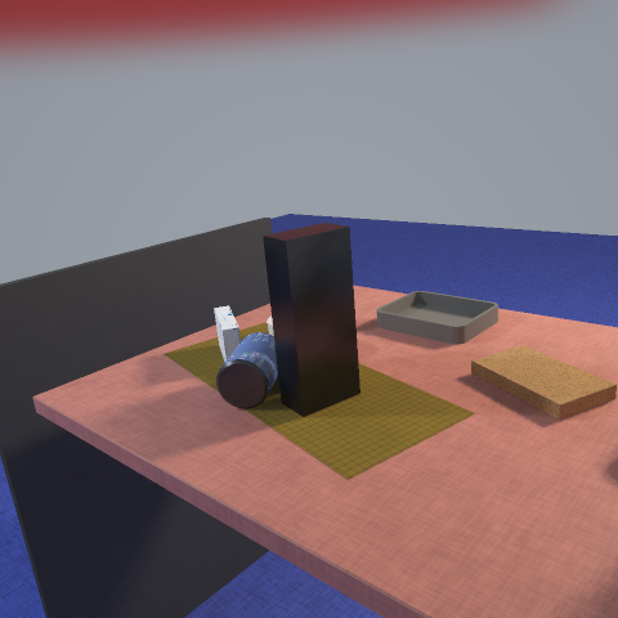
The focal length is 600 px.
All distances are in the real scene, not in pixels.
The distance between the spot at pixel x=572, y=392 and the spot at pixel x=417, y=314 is 0.399 m.
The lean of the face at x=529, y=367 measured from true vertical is 90°.
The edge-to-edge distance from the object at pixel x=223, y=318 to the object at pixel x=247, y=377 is 0.032 m.
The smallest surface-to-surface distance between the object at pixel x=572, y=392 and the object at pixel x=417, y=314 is 0.098 m.
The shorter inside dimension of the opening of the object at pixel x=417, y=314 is 0.131 m.
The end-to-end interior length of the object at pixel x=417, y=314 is 0.167 m.
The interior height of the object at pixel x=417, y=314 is 0.025 m.
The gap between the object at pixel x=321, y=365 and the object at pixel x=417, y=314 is 0.215 m.
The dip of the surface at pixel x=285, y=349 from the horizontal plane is 90°.
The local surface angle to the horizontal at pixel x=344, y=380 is 90°.
